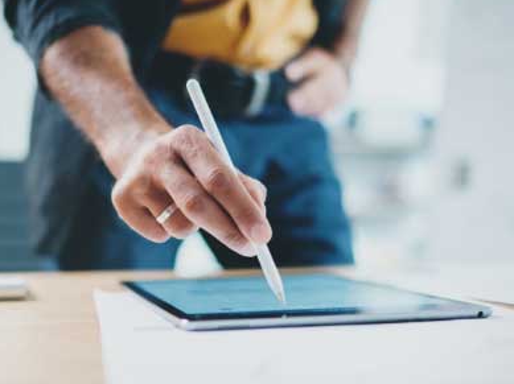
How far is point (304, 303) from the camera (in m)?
0.515
